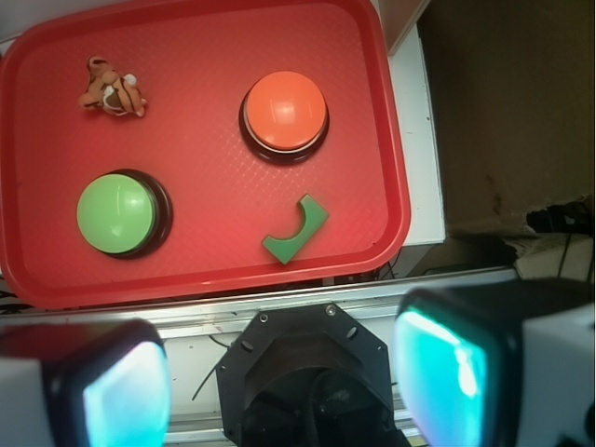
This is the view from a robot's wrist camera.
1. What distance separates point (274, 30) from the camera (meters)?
0.325 meters.
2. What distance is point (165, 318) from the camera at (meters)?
0.309 meters.
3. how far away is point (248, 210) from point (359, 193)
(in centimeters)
11.8 centimeters.
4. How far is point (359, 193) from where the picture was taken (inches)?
12.7 inches.
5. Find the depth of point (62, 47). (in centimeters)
31.5 centimeters.
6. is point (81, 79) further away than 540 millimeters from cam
Nope.
